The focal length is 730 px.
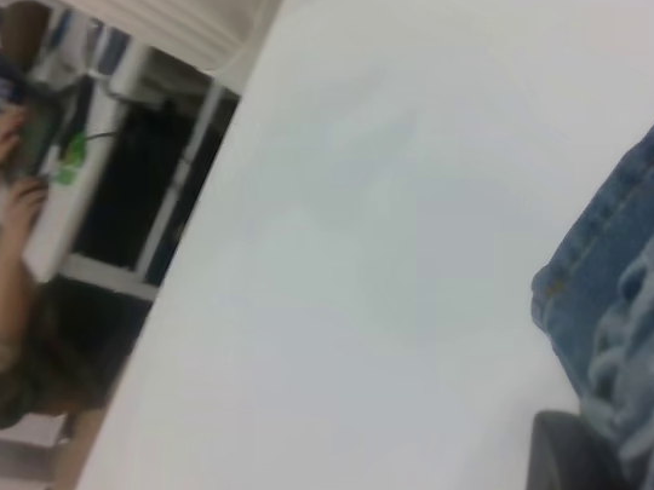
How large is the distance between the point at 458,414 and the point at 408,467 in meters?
0.041

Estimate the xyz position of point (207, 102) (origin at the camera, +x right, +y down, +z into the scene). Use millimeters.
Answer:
(-254, -305, 1585)

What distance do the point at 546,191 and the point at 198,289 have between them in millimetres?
343

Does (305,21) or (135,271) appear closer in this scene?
(305,21)

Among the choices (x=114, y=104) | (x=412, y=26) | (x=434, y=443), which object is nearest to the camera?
(x=434, y=443)

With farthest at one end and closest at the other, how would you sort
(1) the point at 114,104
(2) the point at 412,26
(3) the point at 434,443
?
1. (1) the point at 114,104
2. (2) the point at 412,26
3. (3) the point at 434,443

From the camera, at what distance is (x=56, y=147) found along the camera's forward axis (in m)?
1.510

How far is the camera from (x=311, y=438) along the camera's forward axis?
1.422 ft

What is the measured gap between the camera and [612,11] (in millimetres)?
348

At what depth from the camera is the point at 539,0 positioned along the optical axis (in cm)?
39.0

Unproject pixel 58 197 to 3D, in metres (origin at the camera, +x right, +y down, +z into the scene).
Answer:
(-0.520, -0.091, 1.446)

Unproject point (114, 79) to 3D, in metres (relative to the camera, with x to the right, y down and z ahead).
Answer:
(-0.387, -0.302, 1.364)

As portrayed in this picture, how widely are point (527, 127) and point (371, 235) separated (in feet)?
0.387

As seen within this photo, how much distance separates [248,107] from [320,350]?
268 mm

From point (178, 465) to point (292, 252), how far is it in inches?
7.35

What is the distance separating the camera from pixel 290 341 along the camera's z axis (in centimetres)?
48.2

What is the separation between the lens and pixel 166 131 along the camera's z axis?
1540 mm

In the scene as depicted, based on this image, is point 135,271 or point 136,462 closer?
point 136,462

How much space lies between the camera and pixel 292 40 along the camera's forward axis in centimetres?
60.8

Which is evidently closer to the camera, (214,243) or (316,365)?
(316,365)

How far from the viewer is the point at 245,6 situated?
761 mm

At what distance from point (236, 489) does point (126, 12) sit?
1.695 ft

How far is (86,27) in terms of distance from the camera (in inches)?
58.62
